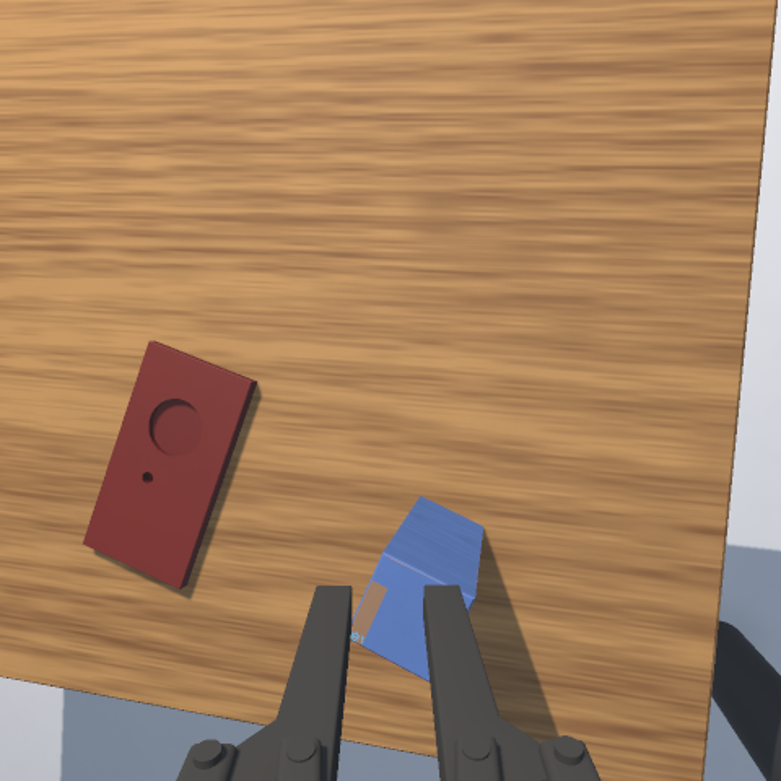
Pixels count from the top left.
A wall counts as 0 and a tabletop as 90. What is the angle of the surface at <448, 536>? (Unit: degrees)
0 deg.
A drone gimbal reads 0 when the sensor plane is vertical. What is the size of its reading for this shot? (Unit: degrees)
79 deg.
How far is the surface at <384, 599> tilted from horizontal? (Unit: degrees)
0 deg.
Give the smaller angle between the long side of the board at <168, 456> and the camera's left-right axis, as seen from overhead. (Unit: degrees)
69 deg.
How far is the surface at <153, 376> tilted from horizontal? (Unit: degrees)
0 deg.
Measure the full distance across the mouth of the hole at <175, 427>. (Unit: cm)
3.5 centimetres.
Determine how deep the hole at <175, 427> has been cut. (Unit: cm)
0.4 centimetres.
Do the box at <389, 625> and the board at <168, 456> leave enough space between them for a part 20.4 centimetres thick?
No.
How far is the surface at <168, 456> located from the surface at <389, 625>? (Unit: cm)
18.8 centimetres.
